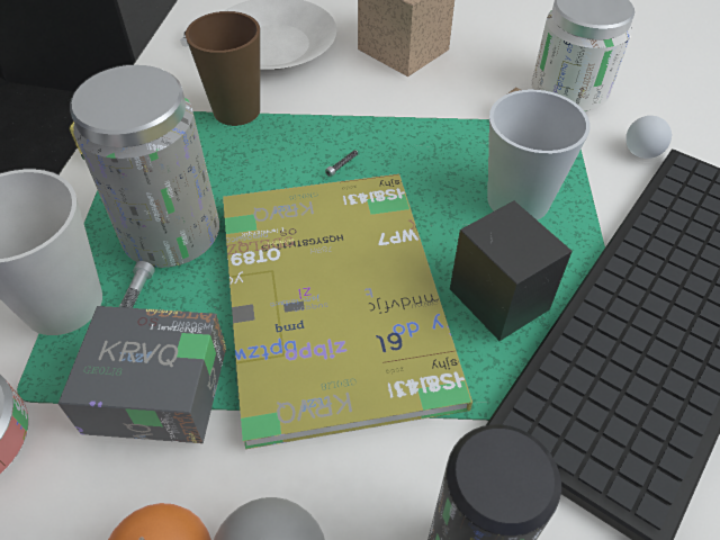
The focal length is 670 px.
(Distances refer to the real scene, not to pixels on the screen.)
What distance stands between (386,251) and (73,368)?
0.248 metres

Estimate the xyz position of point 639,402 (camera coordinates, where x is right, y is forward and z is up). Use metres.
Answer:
(0.193, 0.463, -0.091)

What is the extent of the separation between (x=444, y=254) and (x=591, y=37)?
25.1cm

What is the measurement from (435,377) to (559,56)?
1.161ft

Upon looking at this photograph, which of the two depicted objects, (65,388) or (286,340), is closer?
(65,388)

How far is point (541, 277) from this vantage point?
0.469m

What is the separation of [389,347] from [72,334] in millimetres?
243

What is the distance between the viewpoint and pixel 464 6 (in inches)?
31.88

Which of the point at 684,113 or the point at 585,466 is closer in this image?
the point at 585,466

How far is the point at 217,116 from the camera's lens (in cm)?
66.3

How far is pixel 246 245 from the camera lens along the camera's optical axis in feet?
1.804

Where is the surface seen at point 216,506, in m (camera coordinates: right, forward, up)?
(-0.093, 0.432, -0.153)

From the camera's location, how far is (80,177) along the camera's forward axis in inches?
24.56

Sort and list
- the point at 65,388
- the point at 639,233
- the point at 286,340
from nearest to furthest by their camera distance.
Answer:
the point at 65,388 < the point at 286,340 < the point at 639,233

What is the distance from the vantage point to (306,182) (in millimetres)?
616

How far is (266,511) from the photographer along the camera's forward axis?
14.52 inches

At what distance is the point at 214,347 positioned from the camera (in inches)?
18.46

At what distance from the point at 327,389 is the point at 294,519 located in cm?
11.3

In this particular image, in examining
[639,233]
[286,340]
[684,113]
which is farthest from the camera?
[684,113]

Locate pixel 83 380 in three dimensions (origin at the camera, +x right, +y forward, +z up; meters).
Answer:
(-0.179, 0.434, -0.072)

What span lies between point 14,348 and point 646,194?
53.6 centimetres

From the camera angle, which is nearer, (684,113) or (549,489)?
(549,489)

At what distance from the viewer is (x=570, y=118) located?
21.64 inches
